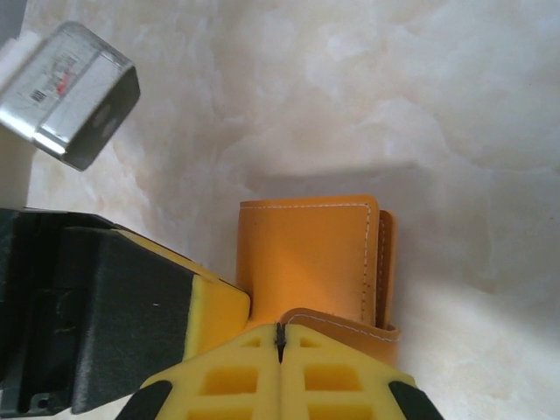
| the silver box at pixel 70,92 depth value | 4 in |
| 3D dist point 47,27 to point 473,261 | 16 in |
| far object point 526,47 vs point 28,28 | Point 28,28 |
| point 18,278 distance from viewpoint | 4 in |
